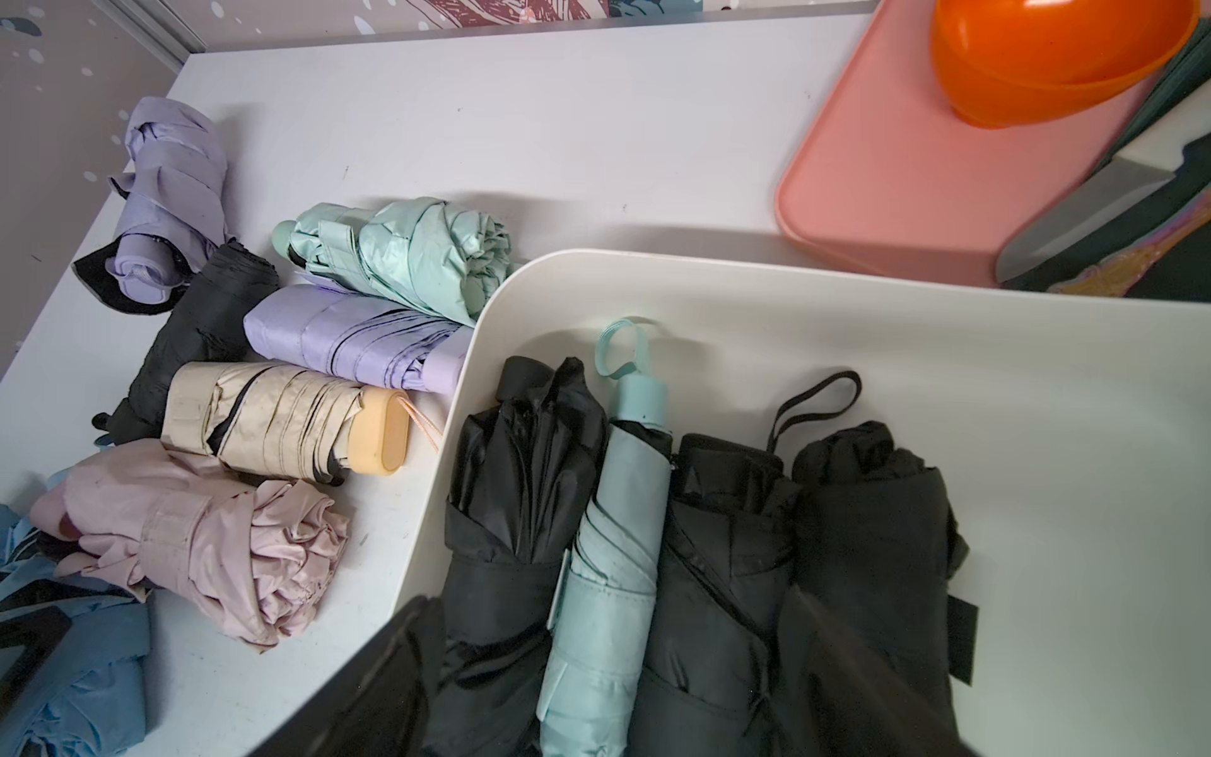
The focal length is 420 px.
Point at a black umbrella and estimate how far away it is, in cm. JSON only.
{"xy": [527, 463], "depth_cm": 19.4}
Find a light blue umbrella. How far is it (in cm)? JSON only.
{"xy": [607, 585], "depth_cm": 17.5}
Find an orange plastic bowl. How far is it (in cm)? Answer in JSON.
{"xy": [1028, 58], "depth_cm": 25.2}
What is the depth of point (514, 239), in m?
0.32
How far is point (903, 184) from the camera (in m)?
0.27
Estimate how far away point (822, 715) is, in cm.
7.9
